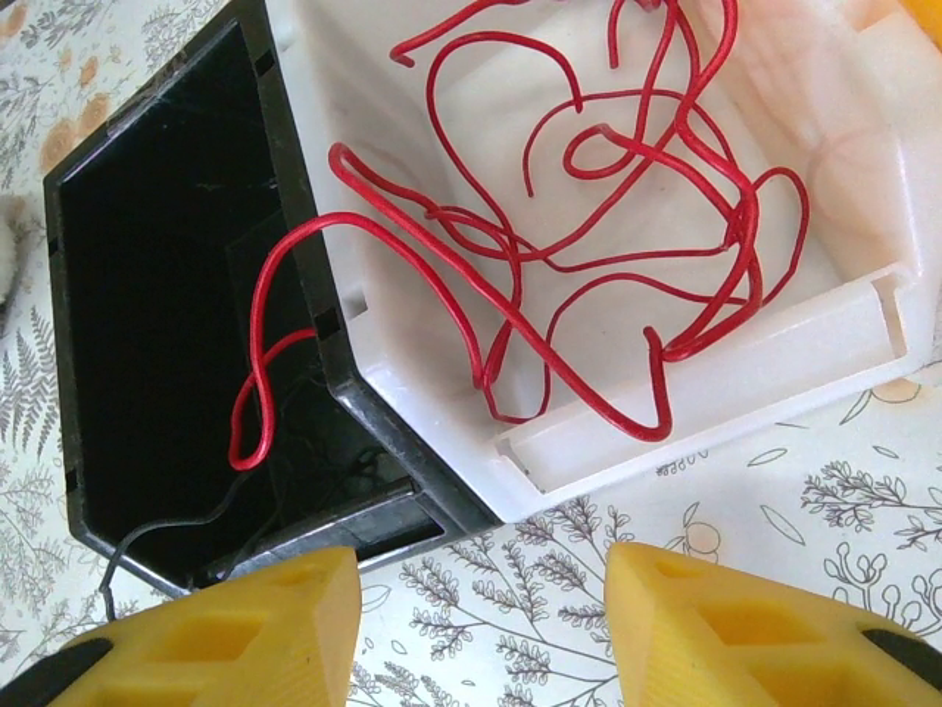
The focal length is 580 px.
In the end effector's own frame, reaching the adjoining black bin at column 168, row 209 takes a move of 13.1 centimetres left, 2.4 centimetres up and 17.8 centimetres forward.
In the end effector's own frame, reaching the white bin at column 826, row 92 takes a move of 7.0 centimetres right, 7.1 centimetres up and 5.5 centimetres forward.
